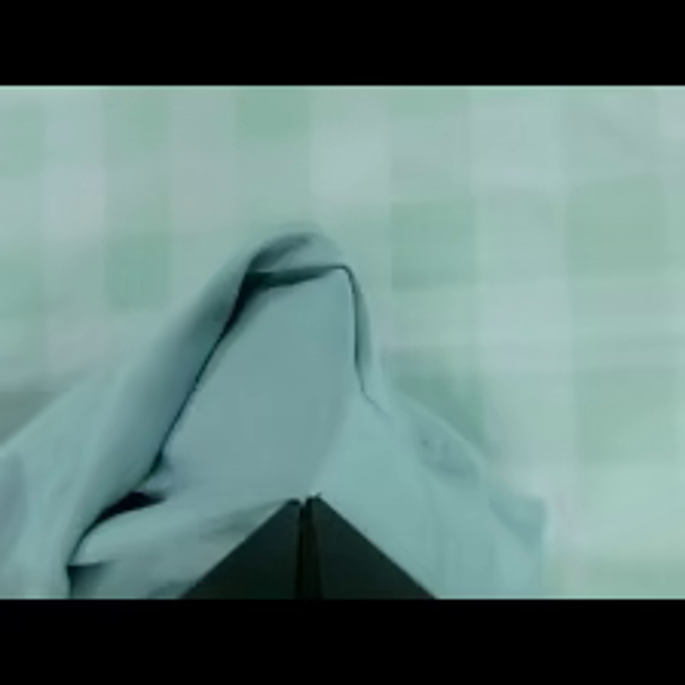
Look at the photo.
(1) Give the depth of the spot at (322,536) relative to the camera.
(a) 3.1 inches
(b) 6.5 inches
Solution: b
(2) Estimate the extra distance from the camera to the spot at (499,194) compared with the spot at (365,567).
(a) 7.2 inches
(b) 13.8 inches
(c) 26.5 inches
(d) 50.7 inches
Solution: a
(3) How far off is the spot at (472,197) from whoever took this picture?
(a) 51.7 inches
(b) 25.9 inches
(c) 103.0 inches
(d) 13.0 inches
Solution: d
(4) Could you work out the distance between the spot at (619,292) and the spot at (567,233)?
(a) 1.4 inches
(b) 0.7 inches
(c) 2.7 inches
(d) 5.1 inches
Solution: a
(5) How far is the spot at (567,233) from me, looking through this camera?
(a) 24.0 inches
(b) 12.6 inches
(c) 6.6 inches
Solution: b
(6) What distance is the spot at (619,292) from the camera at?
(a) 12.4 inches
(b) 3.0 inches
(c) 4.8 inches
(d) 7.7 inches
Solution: a
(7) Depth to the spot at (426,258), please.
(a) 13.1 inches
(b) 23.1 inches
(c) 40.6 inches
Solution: a
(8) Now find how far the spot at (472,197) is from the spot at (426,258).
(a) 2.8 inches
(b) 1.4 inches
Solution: b
